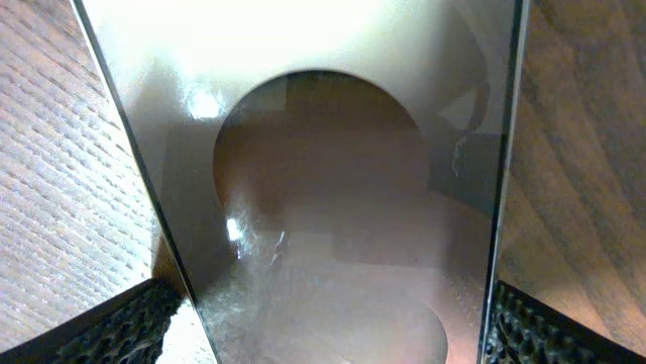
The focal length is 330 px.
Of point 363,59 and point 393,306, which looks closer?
point 363,59

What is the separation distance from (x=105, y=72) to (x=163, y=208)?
0.110 ft

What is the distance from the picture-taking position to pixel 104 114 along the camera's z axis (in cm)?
7.2

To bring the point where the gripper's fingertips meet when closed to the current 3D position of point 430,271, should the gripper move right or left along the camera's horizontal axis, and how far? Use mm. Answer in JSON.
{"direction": "right", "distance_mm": 30}

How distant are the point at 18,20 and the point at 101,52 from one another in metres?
0.015

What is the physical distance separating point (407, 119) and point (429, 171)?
0.046 ft

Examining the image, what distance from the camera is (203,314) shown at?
9.8cm

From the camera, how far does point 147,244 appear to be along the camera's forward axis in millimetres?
88

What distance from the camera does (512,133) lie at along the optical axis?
0.240ft

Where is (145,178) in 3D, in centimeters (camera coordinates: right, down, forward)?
(-4.4, -0.1, 7.9)

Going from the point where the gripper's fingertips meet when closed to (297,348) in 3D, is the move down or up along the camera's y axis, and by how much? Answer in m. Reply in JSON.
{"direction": "down", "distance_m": 0.019}

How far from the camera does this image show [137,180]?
7.9 cm

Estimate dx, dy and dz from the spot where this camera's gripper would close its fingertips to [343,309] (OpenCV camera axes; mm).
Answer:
(6, 4, 1)

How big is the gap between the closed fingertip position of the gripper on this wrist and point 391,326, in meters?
0.023

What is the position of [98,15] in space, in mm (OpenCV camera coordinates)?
(-45, -33, 64)

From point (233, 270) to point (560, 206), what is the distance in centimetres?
8.7

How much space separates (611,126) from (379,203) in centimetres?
5.4

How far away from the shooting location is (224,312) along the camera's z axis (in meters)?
0.097

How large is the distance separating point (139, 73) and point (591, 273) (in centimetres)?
12.5

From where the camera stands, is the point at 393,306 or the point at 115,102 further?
the point at 393,306

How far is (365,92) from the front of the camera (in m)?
0.070

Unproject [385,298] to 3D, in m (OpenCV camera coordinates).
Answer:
(0.017, 0.033, 0.094)

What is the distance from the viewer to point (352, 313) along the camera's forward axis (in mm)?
97

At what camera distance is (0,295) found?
9.5 centimetres
